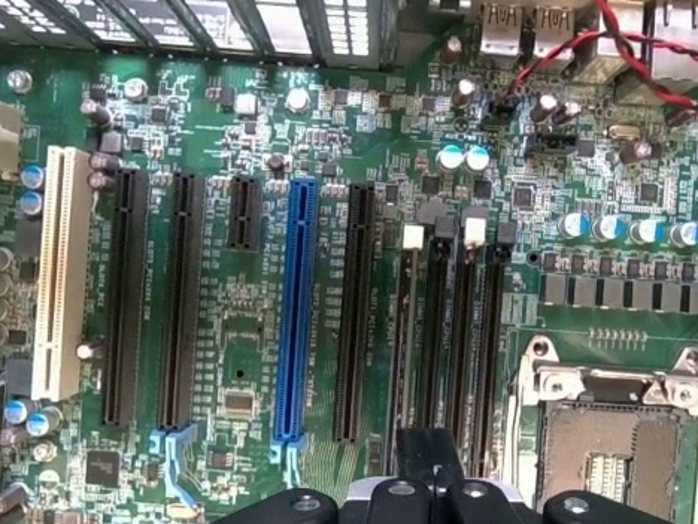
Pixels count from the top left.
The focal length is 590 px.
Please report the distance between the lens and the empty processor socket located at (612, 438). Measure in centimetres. 20.4
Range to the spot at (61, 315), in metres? 0.202
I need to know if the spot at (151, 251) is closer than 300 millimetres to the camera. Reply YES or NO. YES
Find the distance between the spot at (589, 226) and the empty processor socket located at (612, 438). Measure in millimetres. 77
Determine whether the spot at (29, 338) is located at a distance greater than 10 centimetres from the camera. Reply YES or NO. YES
